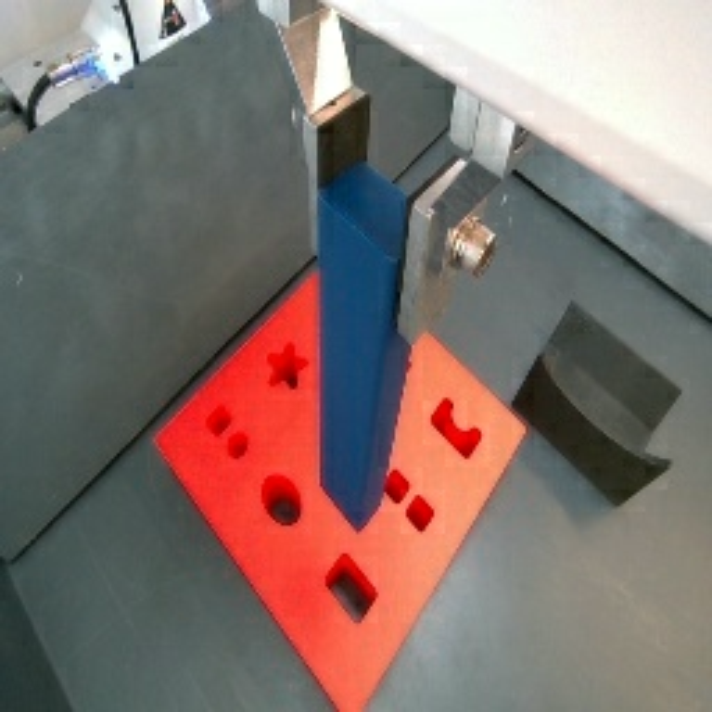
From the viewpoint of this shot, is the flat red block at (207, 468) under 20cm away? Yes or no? no
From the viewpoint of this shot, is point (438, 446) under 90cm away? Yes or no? yes
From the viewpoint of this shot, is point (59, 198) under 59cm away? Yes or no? yes
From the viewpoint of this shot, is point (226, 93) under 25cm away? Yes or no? no
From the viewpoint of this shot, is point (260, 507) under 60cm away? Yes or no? yes
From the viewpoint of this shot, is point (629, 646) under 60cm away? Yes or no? yes
